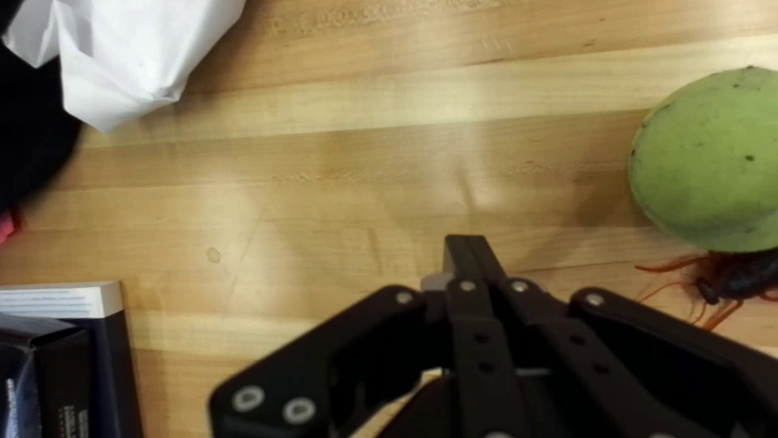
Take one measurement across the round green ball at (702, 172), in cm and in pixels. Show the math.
Actual span ≈ 5.9 cm
Endpoints: (702, 78), (702, 247)
Span in the image = 247 − 78 = 169 px
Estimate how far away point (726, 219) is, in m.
0.145
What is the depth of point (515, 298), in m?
0.121
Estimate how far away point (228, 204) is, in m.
0.262
